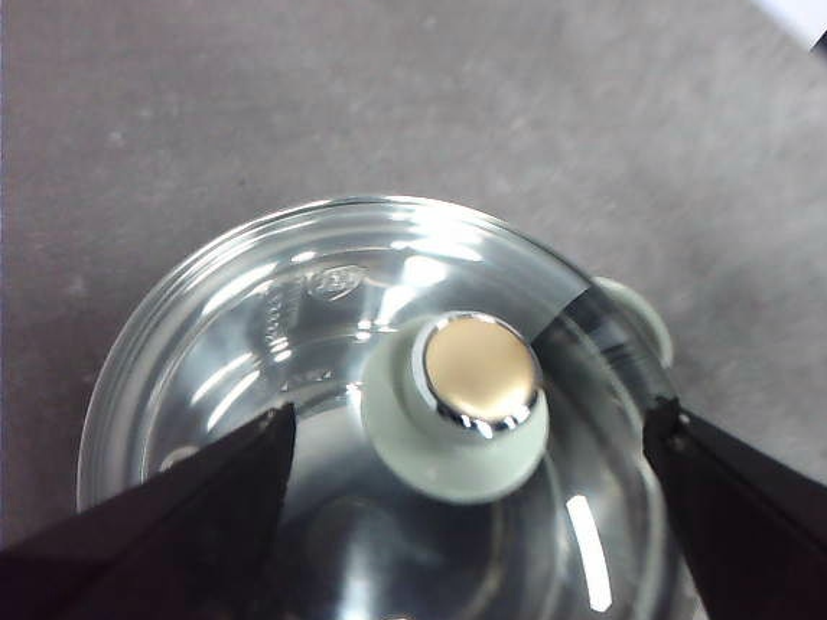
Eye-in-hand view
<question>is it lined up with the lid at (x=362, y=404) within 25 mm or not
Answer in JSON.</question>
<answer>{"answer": false}</answer>
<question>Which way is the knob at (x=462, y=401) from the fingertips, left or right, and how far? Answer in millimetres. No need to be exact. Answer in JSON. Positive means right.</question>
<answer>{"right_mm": -3}</answer>
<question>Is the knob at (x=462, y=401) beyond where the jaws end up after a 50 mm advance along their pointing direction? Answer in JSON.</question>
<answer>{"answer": true}</answer>
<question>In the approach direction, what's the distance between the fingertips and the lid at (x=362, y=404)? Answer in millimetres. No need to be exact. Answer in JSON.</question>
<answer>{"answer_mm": 88}</answer>
